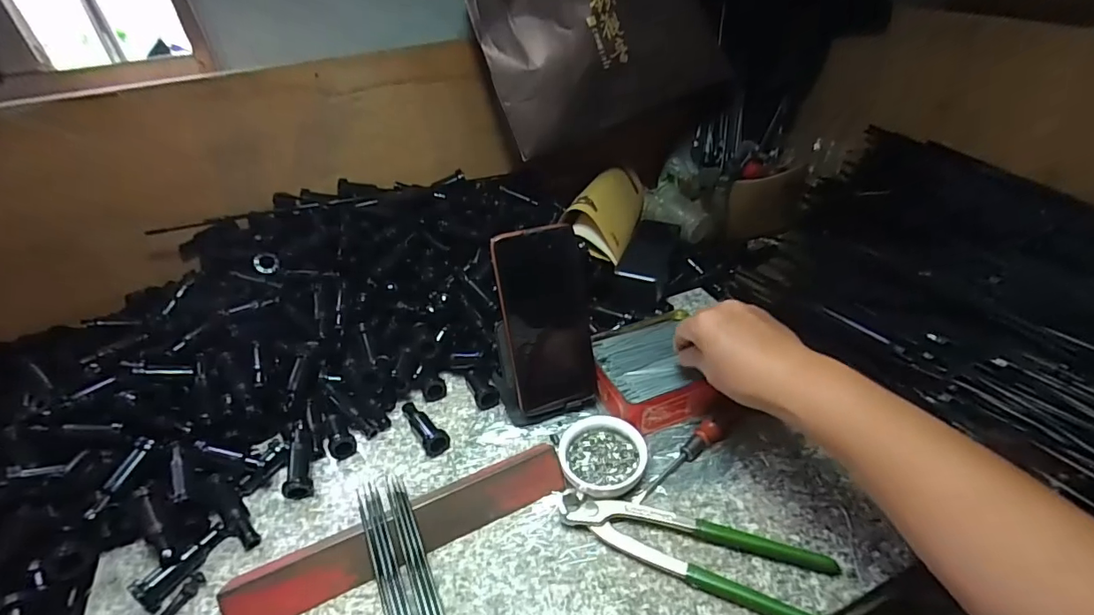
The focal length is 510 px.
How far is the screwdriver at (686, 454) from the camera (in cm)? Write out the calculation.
Opposite edges: (633, 500), (723, 426)
Actual size across the view ≈ 10.0 cm
Size in pixels = sqrt((723 - 633)^2 + (500 - 426)^2) = 117 px
Depth = focal length * actual size / size in pixels = 510 * 10.0 / 117 = 43.6 cm
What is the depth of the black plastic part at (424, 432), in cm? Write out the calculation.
Opposite edges: (410, 401), (440, 455)
Actual size across the view ≈ 5.8 cm
Size in pixels = sqrt((440 - 410)^2 + (455 - 401)^2) = 62 px
Depth = focal length * actual size / size in pixels = 510 * 5.8 / 62 = 47.7 cm
